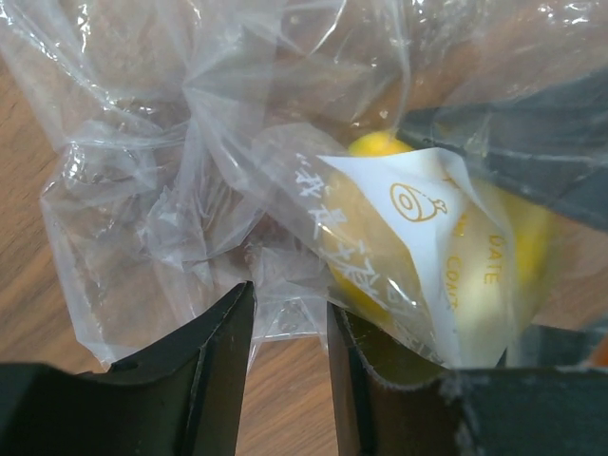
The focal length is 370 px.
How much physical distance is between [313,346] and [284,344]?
1.5 centimetres

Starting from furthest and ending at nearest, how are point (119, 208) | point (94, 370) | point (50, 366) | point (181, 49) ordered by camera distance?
point (94, 370) → point (119, 208) → point (181, 49) → point (50, 366)

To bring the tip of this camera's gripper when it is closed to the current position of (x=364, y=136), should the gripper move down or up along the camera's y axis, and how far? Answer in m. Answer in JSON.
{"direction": "up", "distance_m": 0.062}

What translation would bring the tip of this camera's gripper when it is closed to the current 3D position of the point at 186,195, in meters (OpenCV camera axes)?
(-0.041, -0.039, 0.000)

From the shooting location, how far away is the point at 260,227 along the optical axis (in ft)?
0.523

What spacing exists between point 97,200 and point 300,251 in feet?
0.265

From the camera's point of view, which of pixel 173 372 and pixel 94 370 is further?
pixel 94 370

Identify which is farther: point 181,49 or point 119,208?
point 119,208

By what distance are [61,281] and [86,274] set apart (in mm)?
10

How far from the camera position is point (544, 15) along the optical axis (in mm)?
137

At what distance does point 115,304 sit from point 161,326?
0.023m

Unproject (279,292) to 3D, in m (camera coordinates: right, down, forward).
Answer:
(-0.015, 0.029, 0.178)

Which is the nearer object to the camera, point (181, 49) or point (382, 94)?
point (181, 49)

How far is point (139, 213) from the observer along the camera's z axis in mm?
144

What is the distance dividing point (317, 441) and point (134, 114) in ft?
0.719

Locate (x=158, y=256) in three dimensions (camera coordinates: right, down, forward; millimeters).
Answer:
(-64, 10, 156)

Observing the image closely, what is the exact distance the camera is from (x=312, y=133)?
14.6 centimetres

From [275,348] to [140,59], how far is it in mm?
138

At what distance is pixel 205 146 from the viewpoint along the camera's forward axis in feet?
0.465

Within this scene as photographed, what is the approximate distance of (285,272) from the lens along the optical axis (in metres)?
0.169

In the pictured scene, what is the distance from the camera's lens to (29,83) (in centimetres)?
10.9

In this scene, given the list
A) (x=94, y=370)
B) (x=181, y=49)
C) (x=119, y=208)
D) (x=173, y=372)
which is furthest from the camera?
(x=94, y=370)

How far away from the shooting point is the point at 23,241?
0.134m

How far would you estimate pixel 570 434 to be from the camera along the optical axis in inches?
1.20

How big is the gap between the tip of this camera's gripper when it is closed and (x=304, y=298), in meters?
0.034

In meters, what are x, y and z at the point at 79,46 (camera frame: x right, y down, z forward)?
(-0.067, -0.054, 0.106)

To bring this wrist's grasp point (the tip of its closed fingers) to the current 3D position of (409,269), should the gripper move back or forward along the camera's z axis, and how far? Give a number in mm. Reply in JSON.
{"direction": "back", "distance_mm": 29}
